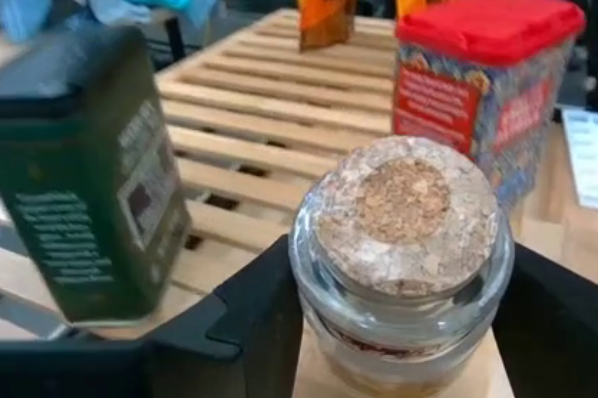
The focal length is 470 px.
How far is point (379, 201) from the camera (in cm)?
8.7
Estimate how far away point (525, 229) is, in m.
0.446
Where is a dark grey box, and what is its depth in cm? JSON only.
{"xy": [79, 175], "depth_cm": 11.7}
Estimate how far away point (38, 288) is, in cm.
16.7
